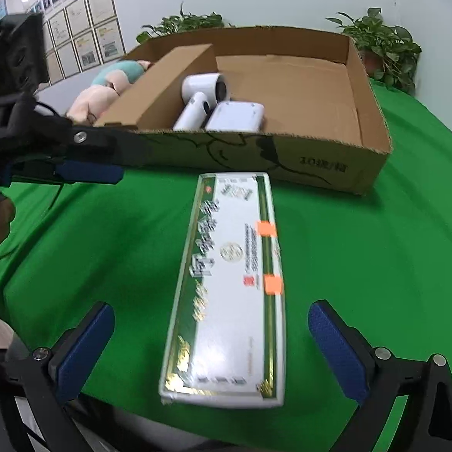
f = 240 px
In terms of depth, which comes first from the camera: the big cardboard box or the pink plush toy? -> the big cardboard box
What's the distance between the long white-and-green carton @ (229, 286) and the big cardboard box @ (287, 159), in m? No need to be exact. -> around 0.14 meters
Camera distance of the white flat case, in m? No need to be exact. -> around 0.29 meters
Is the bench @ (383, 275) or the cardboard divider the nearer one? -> the bench
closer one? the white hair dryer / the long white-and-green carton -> the long white-and-green carton
